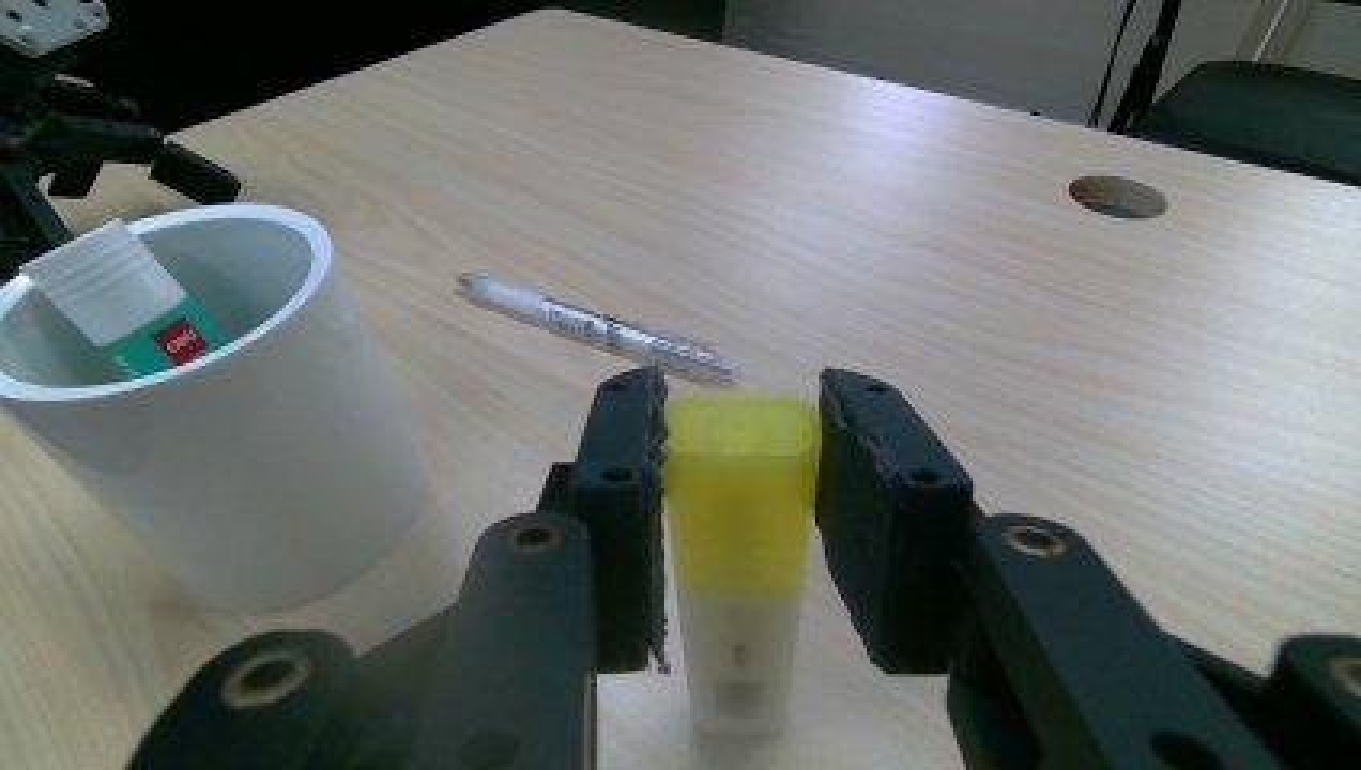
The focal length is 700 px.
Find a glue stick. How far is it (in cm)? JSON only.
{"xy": [107, 280], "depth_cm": 18.1}
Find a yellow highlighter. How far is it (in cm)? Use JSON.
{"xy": [743, 441], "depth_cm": 9.4}
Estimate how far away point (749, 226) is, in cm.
37.5
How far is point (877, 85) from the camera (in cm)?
51.6
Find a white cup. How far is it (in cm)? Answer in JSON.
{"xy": [242, 453], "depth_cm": 17.6}
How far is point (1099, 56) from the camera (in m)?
1.40
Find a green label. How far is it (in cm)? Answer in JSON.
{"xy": [181, 335], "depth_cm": 19.3}
